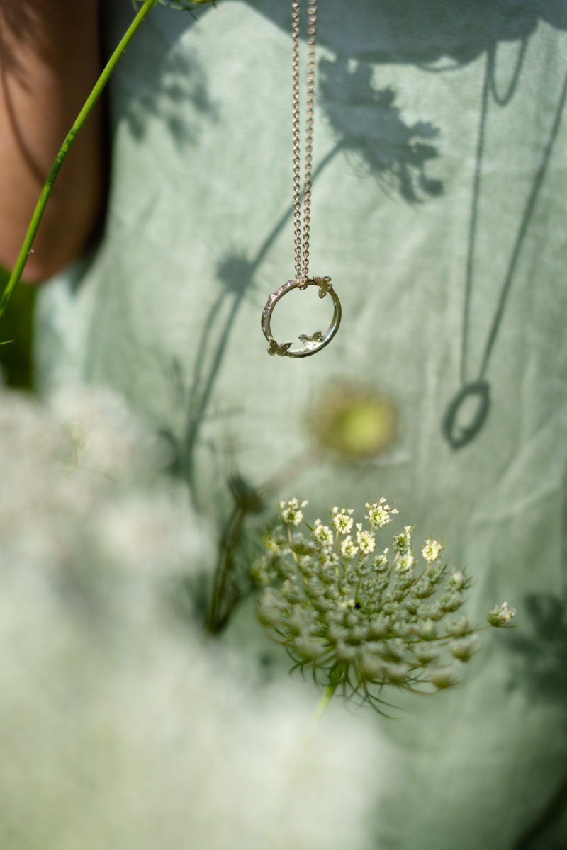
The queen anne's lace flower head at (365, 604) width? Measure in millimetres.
55

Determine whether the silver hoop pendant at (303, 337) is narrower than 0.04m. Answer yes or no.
yes

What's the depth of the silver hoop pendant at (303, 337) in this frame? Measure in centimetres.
19.3

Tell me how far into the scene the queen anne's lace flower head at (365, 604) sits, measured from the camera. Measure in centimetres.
19.3

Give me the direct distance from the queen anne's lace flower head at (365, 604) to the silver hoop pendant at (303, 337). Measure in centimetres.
6.5

